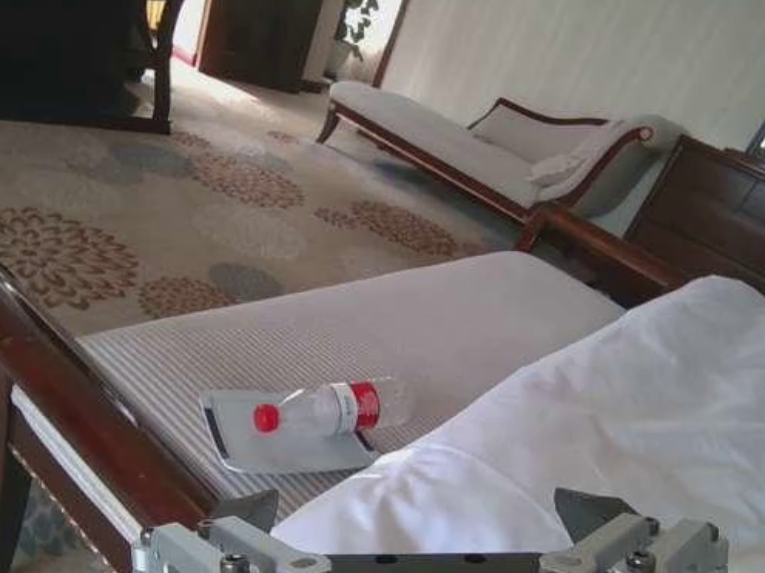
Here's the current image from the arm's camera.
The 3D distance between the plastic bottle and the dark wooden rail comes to 12.3 inches.
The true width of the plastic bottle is 2.4 inches.
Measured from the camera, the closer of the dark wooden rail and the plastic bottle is the dark wooden rail.
